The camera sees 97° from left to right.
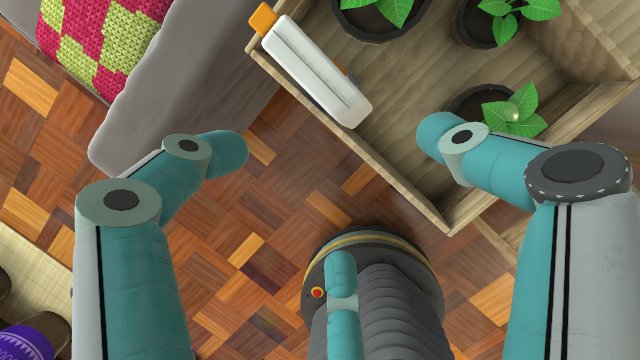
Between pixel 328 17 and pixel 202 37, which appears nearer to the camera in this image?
pixel 328 17

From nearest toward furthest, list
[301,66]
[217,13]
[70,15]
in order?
[301,66]
[217,13]
[70,15]

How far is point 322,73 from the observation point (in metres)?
0.18

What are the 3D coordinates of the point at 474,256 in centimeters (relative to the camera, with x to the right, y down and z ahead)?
(67.6, 33.4, 123.4)

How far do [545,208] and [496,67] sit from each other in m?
0.35

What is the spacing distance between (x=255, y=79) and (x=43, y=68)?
1.12m

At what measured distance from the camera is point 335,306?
144 millimetres

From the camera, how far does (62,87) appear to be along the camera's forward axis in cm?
119.6

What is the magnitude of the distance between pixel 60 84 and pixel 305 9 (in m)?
1.40

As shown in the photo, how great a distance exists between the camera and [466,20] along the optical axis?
278 mm

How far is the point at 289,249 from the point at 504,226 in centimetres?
93.4

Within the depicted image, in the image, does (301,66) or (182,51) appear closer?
(301,66)

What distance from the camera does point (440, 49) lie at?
334 mm

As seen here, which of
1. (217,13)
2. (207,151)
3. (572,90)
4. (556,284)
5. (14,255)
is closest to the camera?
(556,284)

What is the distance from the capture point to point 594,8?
0.31m

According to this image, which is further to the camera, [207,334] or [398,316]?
[207,334]

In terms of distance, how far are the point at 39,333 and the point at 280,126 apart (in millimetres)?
1666

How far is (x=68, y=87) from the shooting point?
3.916 ft

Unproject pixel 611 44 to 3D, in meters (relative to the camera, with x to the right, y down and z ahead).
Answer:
(0.257, -0.119, 0.249)

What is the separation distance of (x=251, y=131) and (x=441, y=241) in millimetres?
940

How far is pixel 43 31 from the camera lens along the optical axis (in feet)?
2.03

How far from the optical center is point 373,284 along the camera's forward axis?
0.90m

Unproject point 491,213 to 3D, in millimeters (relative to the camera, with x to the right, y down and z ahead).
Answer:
(710, 139, 1169)
